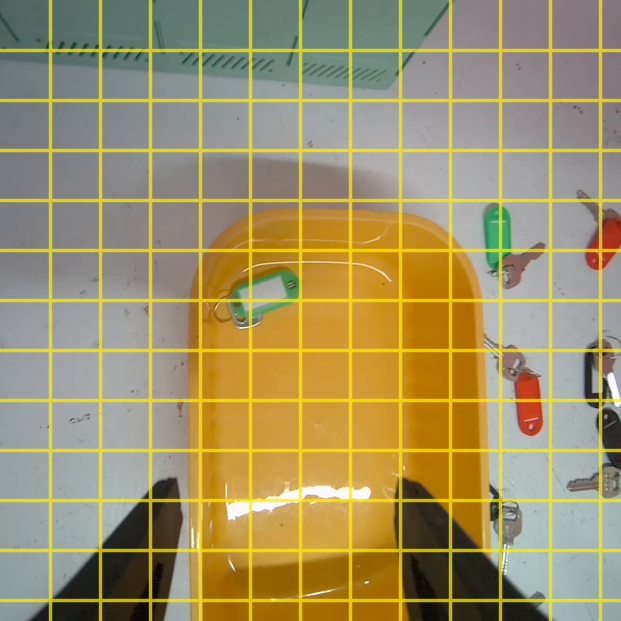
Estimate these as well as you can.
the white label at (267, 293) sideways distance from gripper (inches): left: 0.4
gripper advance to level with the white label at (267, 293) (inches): 5.9
